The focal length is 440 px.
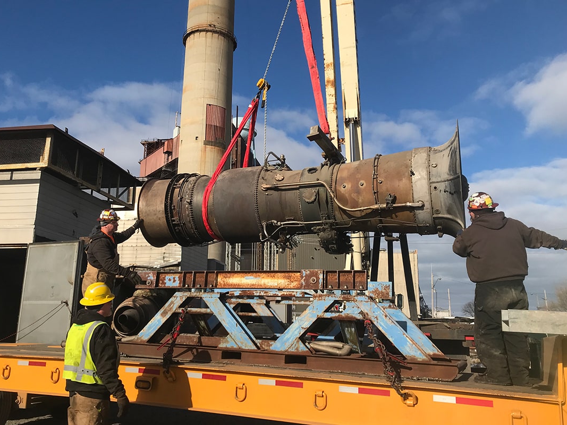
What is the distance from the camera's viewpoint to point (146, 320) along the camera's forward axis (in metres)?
5.49

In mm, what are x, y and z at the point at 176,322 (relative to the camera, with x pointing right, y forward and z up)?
(-1434, 5825, -1478)

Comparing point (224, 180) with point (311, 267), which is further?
point (311, 267)

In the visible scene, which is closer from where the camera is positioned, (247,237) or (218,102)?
(247,237)

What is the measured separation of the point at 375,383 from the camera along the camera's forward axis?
12.2 ft

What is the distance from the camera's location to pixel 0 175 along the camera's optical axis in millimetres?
12398

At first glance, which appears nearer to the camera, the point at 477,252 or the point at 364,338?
the point at 477,252

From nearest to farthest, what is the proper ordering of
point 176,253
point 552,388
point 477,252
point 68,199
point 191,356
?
point 552,388 → point 477,252 → point 191,356 → point 68,199 → point 176,253

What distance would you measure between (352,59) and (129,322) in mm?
11348

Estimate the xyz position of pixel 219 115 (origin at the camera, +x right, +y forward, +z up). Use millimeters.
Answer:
(-3322, 22469, 5001)

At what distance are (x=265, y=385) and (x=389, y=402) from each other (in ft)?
3.69

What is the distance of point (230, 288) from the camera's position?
4.98 m

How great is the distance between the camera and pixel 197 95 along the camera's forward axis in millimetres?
22543

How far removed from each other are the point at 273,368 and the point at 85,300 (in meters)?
1.93

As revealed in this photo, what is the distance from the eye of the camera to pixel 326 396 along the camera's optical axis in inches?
152

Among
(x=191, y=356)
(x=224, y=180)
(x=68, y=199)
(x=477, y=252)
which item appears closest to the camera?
(x=477, y=252)

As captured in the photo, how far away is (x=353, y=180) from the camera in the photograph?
5.40 m

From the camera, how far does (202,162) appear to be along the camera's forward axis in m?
21.9

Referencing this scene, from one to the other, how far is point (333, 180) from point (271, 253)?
17.8 metres

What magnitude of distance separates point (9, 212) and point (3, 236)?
0.67 meters

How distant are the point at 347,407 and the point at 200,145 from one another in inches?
765

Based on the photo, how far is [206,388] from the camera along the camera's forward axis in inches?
169

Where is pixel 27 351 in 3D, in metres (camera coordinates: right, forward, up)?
(-3.37, 5.66, -1.83)
